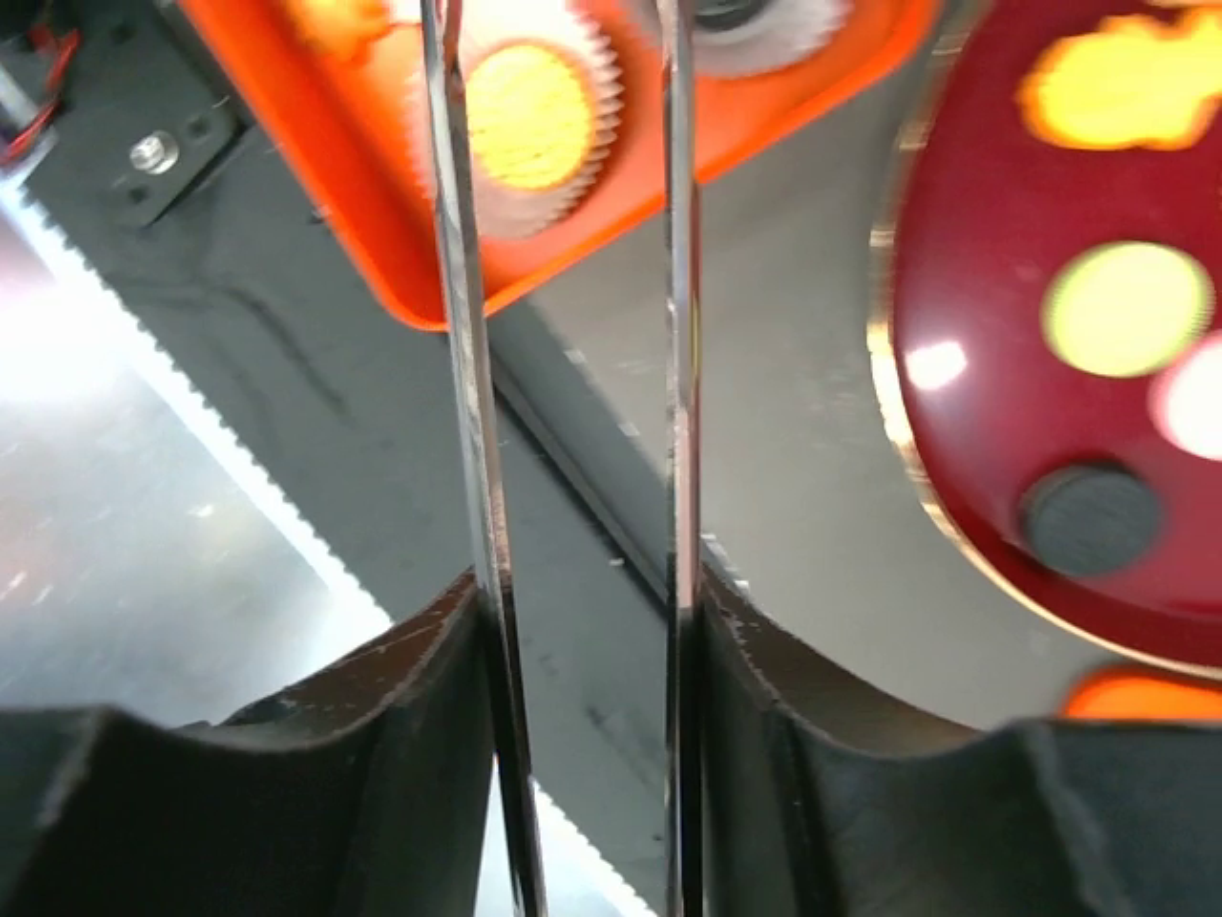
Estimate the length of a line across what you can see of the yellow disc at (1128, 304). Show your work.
Real size ~ 4.5 cm
Edge pixels: (1128, 243), (1128, 377)
Size in pixels = 377 - 243 = 134 px
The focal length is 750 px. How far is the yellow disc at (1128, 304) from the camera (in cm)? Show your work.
Distance = focal length * real size / size in pixels = 750 * 4.5 / 134 = 25.2 cm
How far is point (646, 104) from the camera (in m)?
0.26
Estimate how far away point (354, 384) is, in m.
0.32
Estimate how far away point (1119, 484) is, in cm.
26.6
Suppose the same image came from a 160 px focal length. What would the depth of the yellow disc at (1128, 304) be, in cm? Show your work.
Distance = focal length * real size / size in pixels = 160 * 4.5 / 134 = 5.4 cm
